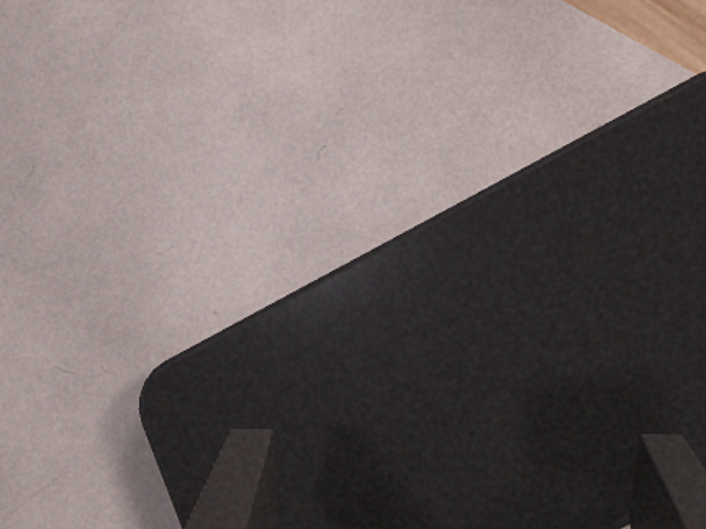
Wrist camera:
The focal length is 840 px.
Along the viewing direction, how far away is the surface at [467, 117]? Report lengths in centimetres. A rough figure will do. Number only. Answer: 19
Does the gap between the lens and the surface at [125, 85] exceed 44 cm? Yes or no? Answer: No.
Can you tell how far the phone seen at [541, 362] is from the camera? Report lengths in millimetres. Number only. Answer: 165
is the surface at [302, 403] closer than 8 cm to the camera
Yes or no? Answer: No.
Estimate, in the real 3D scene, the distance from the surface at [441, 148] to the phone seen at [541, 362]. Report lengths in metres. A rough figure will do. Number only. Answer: 0.05
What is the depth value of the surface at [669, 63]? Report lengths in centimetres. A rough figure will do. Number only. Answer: 18
